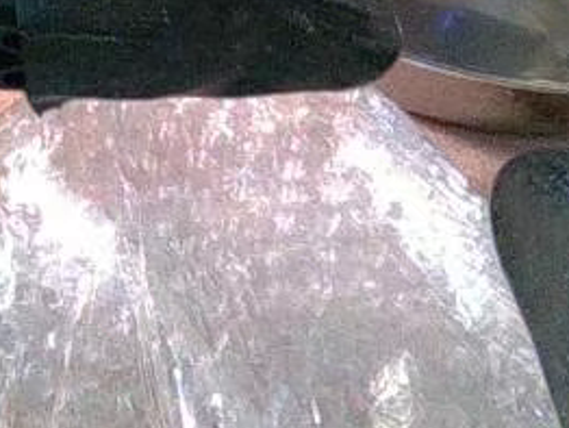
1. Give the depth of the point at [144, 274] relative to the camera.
approx. 180mm
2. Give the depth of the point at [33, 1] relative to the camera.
approx. 136mm
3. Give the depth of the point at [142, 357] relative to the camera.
approx. 162mm
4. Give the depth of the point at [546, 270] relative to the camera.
approx. 91mm
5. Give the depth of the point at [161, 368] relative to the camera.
approx. 161mm
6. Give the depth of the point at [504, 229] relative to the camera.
approx. 100mm
